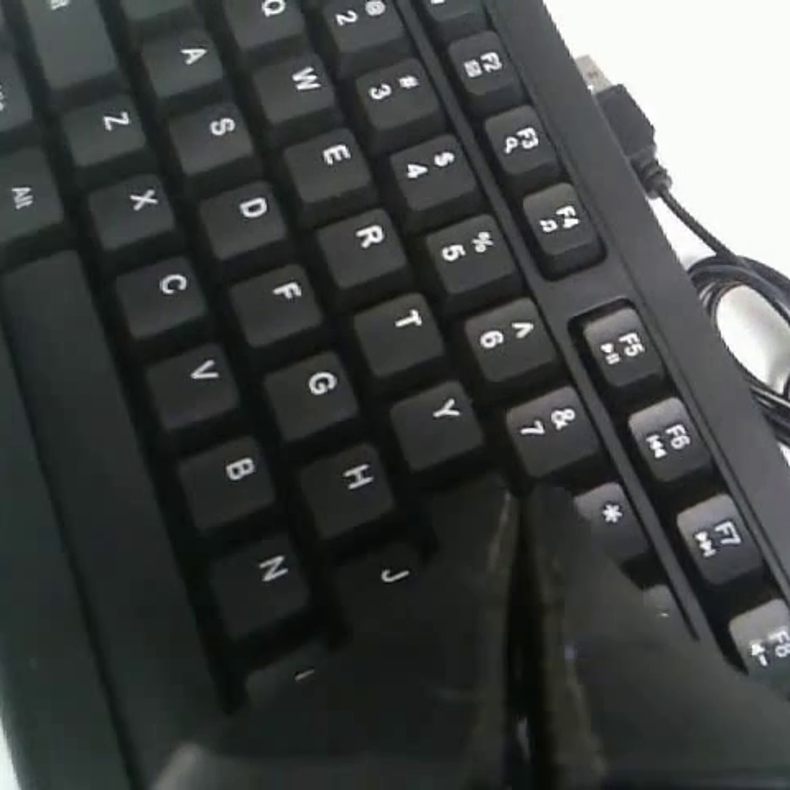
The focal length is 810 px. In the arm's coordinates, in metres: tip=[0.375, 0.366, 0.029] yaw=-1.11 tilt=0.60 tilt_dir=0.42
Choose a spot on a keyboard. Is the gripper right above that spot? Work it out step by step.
Keyboard: at (282, 297)
Going straight down, the gripper lands at: (514, 586)
Error right in the picture ≈ -0.044 m
Error up in the picture ≈ 0.052 m
Picture right, in the arm's axes = (cos(yaw), sin(yaw)) = (cos(-1.11), sin(-1.11)) = (0.445, -0.896)
Picture up, in the arm's axes = (-sin(yaw), cos(yaw)) = (0.896, 0.445)
Move = error right · picture right + error up · picture up = -0.044 · (0.445, -0.896) + 0.052 · (0.896, 0.445) = (0.027, 0.063) m
Goal = tip + move = (0.375, 0.366) + (0.027, 0.063) = (0.402, 0.429) m
Distance to move = √(0.027² + 0.063²) = 0.069 m
Lined up (within 0.02 m)? 0.069 ≥ 0.02, so no
